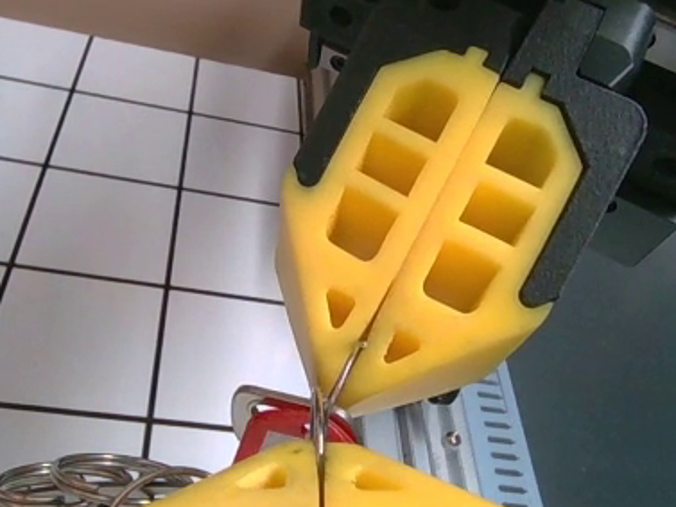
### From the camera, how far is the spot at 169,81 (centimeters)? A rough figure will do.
63 centimeters

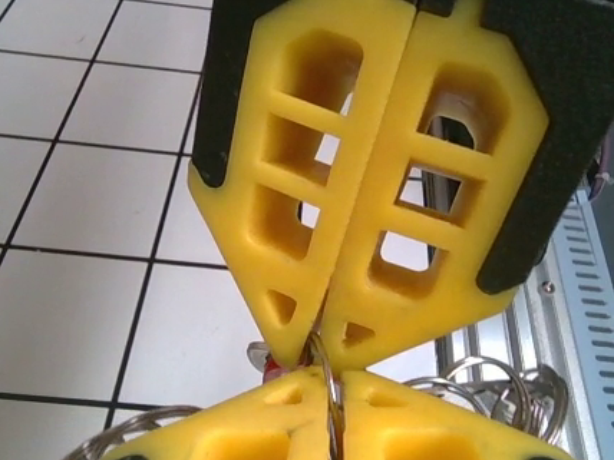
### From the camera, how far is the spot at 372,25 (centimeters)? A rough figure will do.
7 centimeters

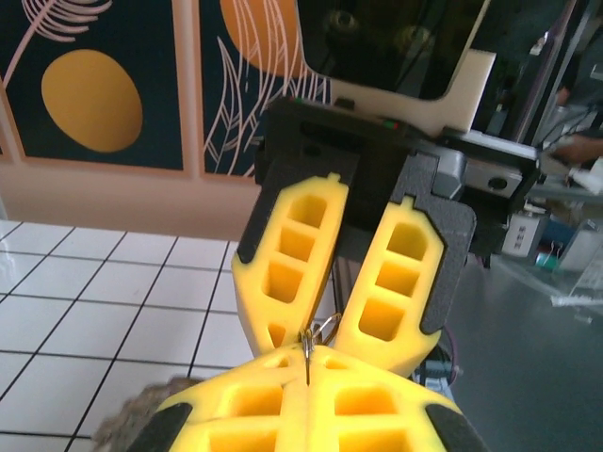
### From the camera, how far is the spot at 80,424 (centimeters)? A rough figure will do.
40 centimeters

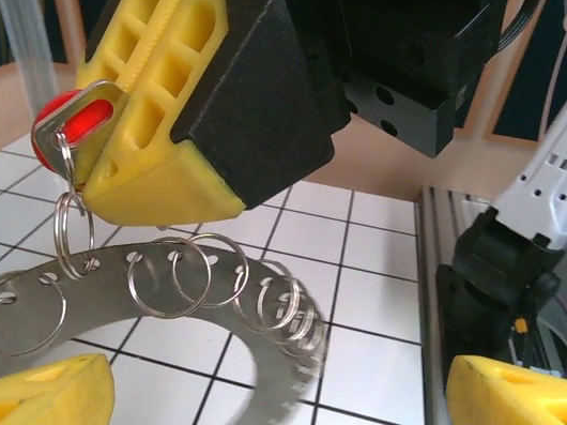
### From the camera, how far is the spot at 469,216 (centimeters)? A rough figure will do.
67 centimeters

